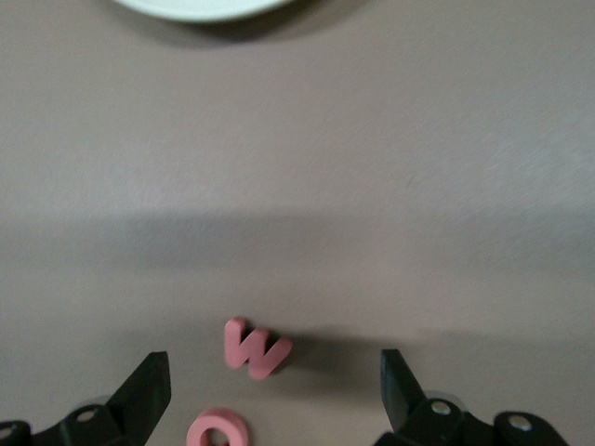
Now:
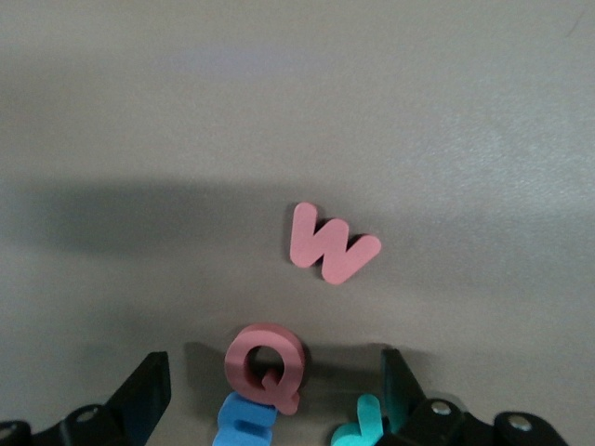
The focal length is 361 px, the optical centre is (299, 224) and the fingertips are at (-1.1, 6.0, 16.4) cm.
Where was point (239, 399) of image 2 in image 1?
out of view
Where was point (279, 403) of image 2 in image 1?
out of view
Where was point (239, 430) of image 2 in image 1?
out of view
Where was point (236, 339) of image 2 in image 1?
[193, 423]
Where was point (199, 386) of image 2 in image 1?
out of view
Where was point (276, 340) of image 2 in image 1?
[223, 423]
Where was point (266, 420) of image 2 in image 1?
out of view
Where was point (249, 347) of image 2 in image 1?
[203, 429]
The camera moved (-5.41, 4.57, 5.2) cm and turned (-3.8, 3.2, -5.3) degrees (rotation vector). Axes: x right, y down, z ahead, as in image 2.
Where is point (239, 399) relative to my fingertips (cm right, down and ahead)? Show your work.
Same point in image 1: out of view, so can't triangulate
Estimated depth ≈ 15.2 cm
Right of the camera = (x - centre x) * depth / focal length = (239 - 299) * 15.2 / 361 = -2.5 cm
Down from the camera = (y - centre y) * depth / focal length = (399 - 224) * 15.2 / 361 = 7.4 cm
From the fingertips = (right, down, depth) - fingertips = (-2.5, 7.4, 15.2) - (-1.1, 6.0, 16.4) = (-1.4, 1.4, -1.2) cm
Would the fingertips close on that exact spot? maybe
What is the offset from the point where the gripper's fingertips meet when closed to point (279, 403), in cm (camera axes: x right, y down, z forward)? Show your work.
Same point in image 1: out of view, so can't triangulate
Estimated depth ≈ 14.8 cm
Right of the camera = (x - centre x) * depth / focal length = (279 - 299) * 14.8 / 361 = -0.8 cm
Down from the camera = (y - centre y) * depth / focal length = (403 - 224) * 14.8 / 361 = 7.3 cm
From the fingertips = (right, down, depth) - fingertips = (-0.8, 7.3, 14.8) - (-1.1, 6.0, 16.4) = (0.3, 1.3, -1.6) cm
Would the fingertips close on that exact spot? maybe
